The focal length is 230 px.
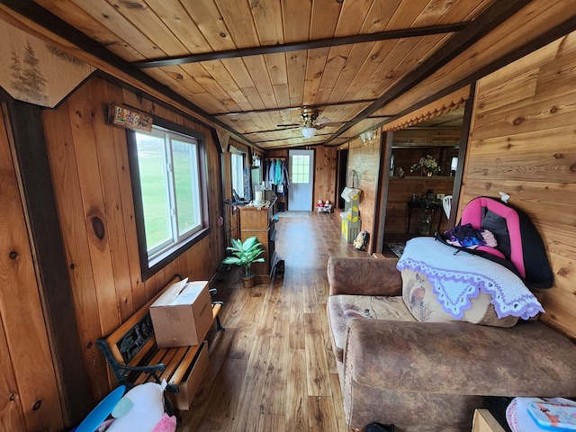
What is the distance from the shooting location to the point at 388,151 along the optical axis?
11.0 feet

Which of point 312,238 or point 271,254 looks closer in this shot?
point 271,254

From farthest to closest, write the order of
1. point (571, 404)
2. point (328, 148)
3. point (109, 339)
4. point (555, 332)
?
point (328, 148) → point (109, 339) → point (555, 332) → point (571, 404)

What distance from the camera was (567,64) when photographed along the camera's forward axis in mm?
977

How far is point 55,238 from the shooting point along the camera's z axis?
952mm

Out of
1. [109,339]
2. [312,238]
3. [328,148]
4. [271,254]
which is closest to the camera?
[109,339]

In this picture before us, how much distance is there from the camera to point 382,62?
59.2 inches

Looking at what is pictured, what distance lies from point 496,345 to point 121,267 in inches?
76.2

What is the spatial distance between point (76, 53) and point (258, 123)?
93.3 inches

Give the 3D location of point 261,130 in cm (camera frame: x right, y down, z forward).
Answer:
(-45, -143, 385)

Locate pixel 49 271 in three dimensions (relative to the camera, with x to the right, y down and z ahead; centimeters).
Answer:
(-97, 23, 93)

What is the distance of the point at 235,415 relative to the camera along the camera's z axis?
1.37 meters

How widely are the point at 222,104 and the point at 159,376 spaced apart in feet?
7.23

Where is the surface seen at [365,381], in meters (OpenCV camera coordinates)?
(0.33, 0.70, 0.96)

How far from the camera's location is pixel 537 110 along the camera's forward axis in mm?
1112

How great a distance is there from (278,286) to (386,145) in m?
2.51

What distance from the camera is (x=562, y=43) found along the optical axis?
3.24ft

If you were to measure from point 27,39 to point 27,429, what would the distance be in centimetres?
145

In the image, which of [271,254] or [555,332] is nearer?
[555,332]

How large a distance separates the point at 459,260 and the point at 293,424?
1303 mm

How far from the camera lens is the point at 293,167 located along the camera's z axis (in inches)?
295

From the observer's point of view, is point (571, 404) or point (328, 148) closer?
point (571, 404)

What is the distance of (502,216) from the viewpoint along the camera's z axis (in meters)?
1.19
